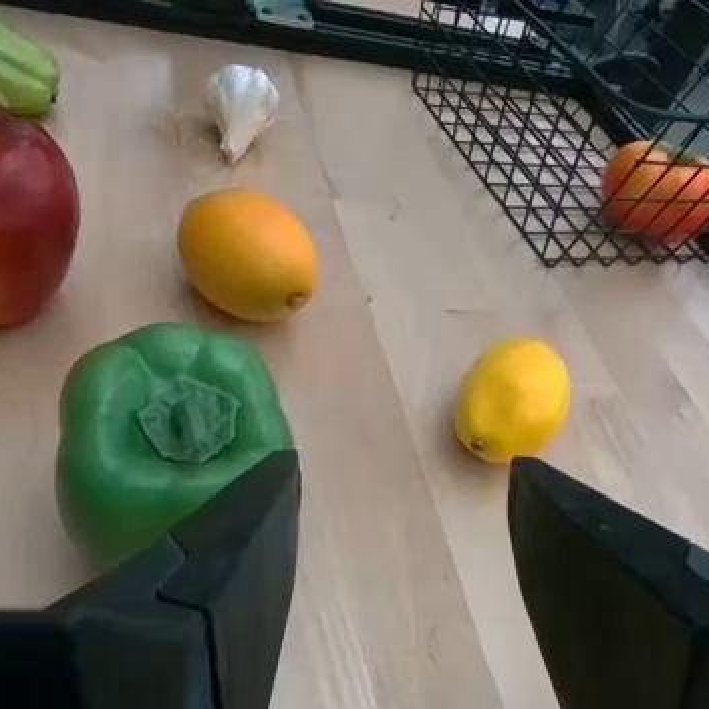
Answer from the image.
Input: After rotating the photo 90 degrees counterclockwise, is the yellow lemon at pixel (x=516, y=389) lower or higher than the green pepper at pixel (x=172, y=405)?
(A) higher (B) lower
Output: (A)
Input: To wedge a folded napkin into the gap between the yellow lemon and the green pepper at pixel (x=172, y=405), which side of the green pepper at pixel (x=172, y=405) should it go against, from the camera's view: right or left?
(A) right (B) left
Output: (A)
